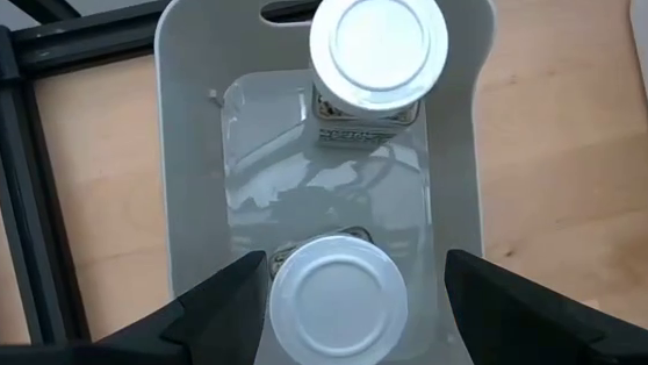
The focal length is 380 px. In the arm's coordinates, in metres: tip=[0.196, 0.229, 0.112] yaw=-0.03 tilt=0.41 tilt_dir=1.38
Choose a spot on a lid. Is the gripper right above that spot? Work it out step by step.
Lid: at (339, 293)
Spot straight below the gripper: (349, 269)
Offset right in the image ≈ -0.003 m
Offset up in the image ≈ -0.007 m
Image right, in the arm's axes = (cos(yaw), sin(yaw)) = (cos(-0.03), sin(-0.03)) = (1.000, -0.030)
Image up, in the arm's axes = (-sin(yaw), cos(yaw)) = (0.030, 1.000)
Move = offset right * image right + offset up * image up = -0.003 * (1.000, -0.030) + (-0.007) * (0.030, 1.000) = (-0.003, -0.007) m
Target = tip + move = (0.196, 0.229) + (-0.003, -0.007) = (0.193, 0.222) m
Distance to move = sqrt((-0.003)^2 + (-0.007)^2) = 0.008 m
Lined up (within 0.02 m)? 0.008 < 0.02, so yes
